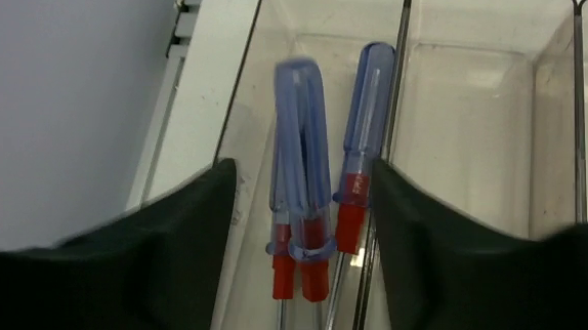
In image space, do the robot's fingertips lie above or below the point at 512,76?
below
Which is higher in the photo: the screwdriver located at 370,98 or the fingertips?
the screwdriver located at 370,98
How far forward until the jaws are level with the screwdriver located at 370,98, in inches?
approx. 2.4 inches
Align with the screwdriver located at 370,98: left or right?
right
